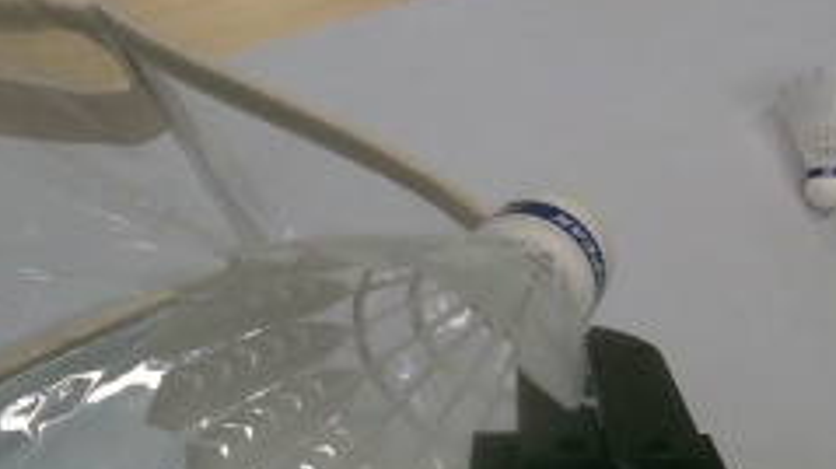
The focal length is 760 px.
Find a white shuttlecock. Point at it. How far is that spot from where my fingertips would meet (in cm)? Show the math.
Where the fingertips would meet: at (573, 396), depth ≈ 11.4 cm
White shuttlecock: at (830, 96), depth ≈ 45.3 cm
Ahead = object depth - fingertip depth = 45.3 - 11.4 = 33.9 cm
Right of the fingertips ≈ 18.3 cm
Down from the fingertips ≈ -15.7 cm
Straight-line distance = sqrt(ahead^2 + right^2 + down^2) = sqrt(33.9^2 + 18.3^2 + (-15.7)^2) = 41.6 cm
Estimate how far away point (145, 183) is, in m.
0.377
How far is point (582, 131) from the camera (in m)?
0.453
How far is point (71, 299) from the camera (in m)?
0.351
